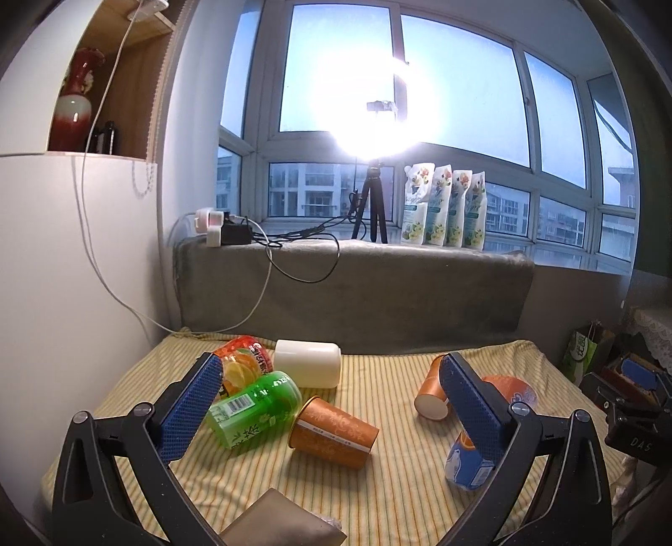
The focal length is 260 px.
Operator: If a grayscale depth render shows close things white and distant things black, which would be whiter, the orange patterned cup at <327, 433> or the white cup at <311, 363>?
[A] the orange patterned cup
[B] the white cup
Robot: A
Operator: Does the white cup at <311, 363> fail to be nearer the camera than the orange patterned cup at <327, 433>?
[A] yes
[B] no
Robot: A
